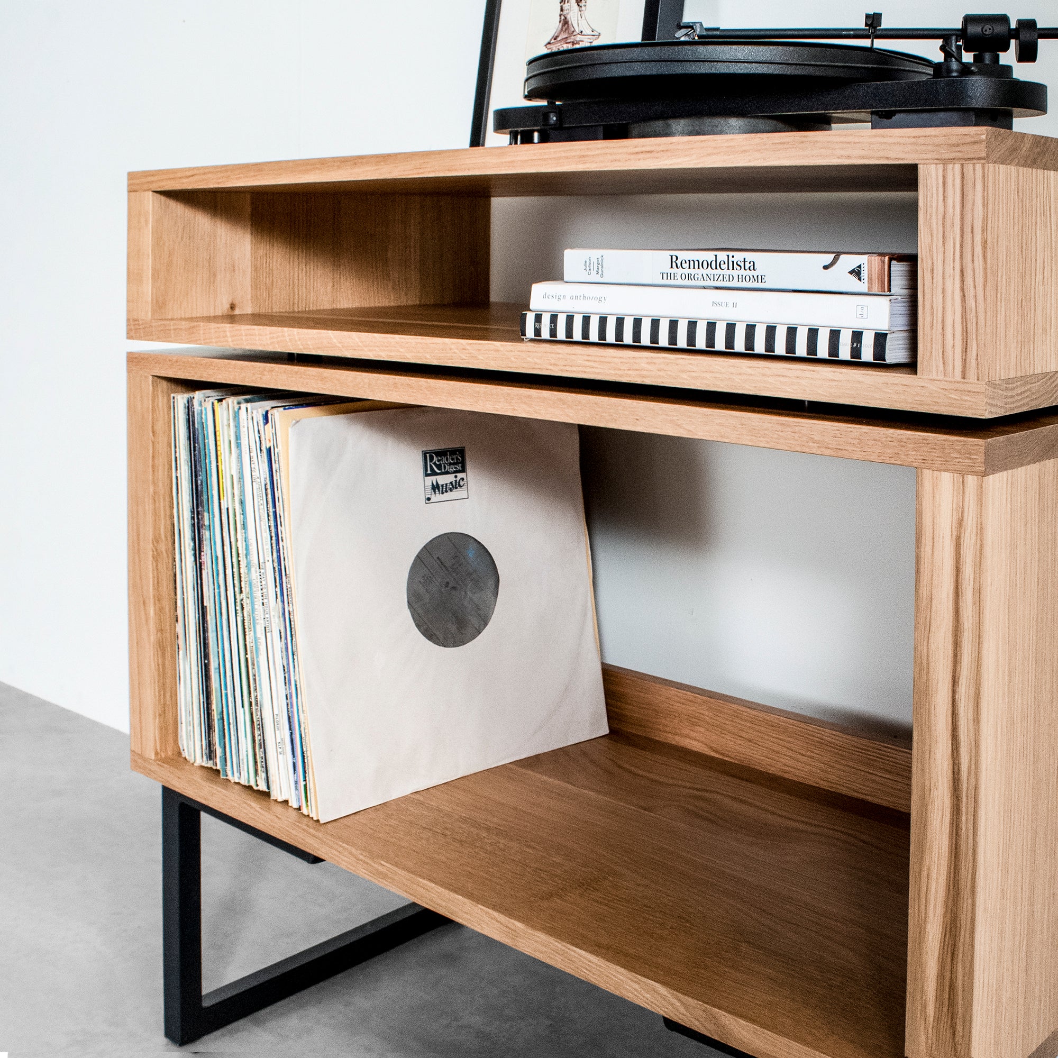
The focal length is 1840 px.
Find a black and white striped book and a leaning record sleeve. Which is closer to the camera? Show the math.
Black and white striped book: pixel (721, 337), depth ≈ 126.8 cm
Leaning record sleeve: pixel (437, 599), depth ≈ 175.4 cm
Depths: 126.8 < 175.4
Closer: black and white striped book
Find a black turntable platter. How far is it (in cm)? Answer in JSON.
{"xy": [709, 69], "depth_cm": 129.0}
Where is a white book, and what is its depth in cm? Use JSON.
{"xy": [732, 303], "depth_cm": 126.7}
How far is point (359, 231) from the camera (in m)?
1.947
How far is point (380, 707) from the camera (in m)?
1.709
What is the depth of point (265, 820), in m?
1.703
